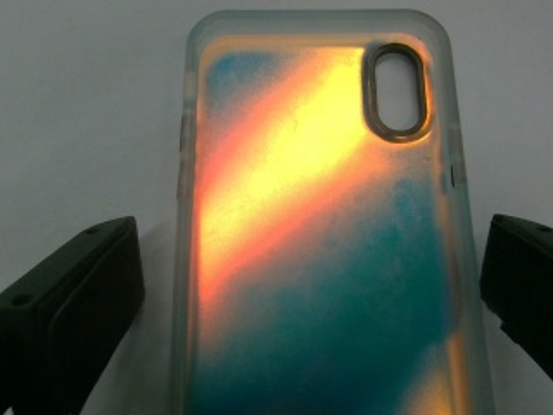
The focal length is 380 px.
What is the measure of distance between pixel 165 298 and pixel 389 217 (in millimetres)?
70

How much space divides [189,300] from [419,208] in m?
0.07

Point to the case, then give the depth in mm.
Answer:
[320,241], 112 mm

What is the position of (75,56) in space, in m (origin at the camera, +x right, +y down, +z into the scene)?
(-0.064, -0.048, 0.118)

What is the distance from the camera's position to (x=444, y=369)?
0.11 metres

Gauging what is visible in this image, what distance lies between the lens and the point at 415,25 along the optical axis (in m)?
0.13

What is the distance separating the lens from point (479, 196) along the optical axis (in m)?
0.11

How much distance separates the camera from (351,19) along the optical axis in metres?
0.12

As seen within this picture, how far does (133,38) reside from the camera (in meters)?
0.12

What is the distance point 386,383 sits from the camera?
0.11 m

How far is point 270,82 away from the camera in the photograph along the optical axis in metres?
0.12

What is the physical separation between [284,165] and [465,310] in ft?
0.22

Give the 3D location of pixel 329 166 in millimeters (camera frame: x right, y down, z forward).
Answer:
(16, -12, 116)

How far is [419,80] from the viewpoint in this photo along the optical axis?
0.400ft

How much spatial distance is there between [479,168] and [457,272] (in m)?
0.03
